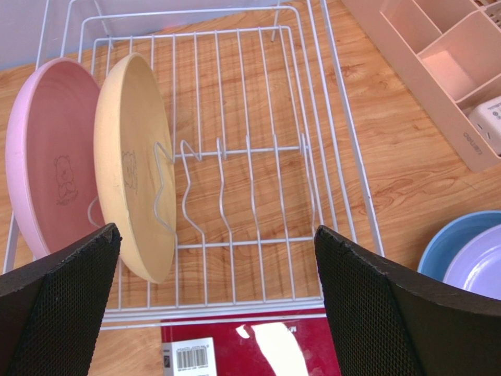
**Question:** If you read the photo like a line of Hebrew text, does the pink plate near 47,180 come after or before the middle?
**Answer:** after

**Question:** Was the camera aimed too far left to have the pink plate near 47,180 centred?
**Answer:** no

